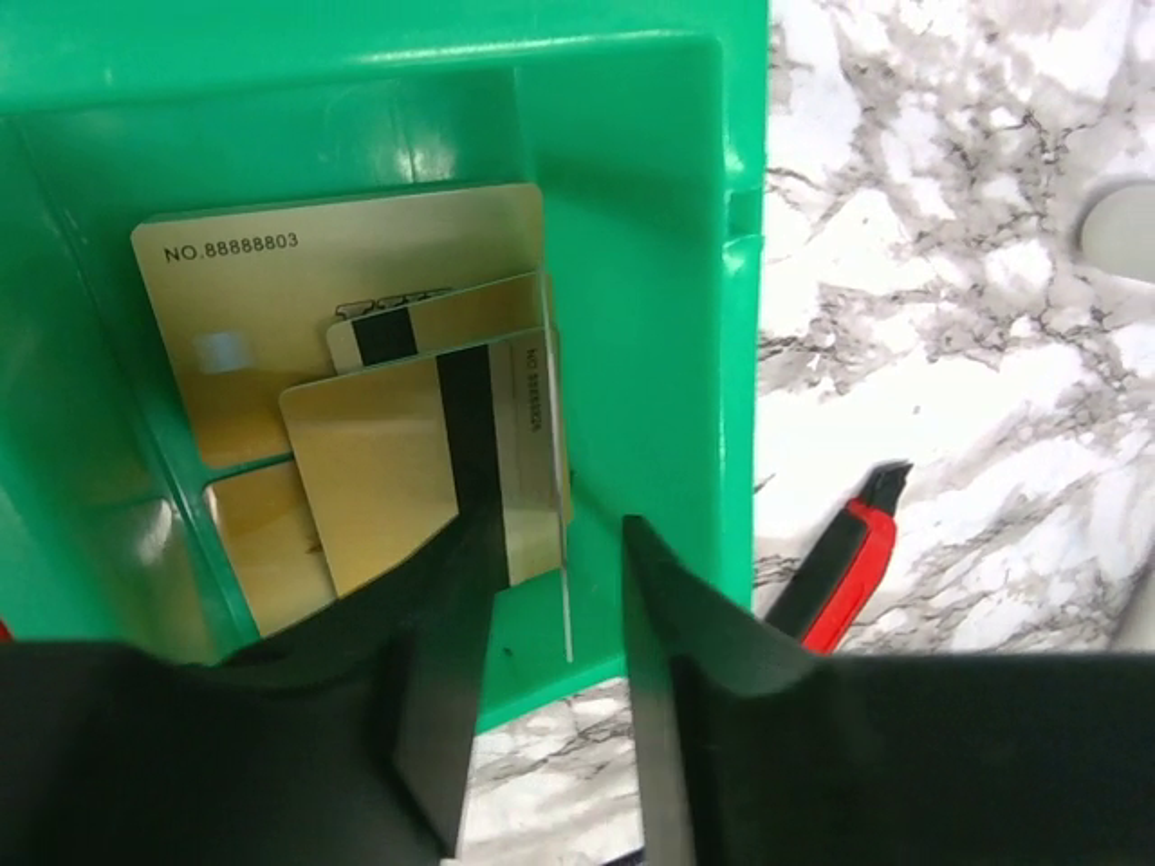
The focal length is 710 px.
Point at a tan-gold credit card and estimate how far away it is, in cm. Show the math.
Location: (266, 527)
Opposite edges: (232, 561), (316, 533)
Apparent size = sqrt((316 - 232)**2 + (561 - 533)**2) = 89 px
Physical size ~ 2.1 cm
Distance = focal length * physical size / apparent size = 710 * 2.1 / 89 = 16.8 cm
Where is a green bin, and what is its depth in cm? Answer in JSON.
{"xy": [101, 563], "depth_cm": 9.8}
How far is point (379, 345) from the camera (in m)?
0.16
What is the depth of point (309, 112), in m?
0.14
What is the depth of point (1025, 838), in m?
0.03
